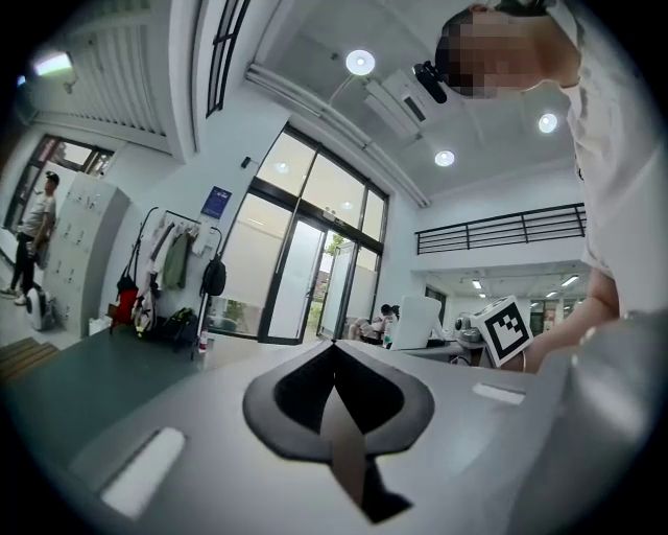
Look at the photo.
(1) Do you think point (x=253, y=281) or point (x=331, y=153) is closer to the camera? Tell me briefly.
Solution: Point (x=253, y=281), by the look of it.
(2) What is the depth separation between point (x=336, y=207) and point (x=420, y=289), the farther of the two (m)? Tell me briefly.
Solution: Close to 1.35 metres.
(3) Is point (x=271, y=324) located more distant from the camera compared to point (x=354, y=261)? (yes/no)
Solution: no
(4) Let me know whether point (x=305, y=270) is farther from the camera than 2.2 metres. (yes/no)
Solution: yes
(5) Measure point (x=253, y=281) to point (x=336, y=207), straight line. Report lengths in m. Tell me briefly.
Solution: About 2.30 metres.
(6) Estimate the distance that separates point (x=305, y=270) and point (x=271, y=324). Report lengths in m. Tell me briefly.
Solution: About 1.14 metres apart.
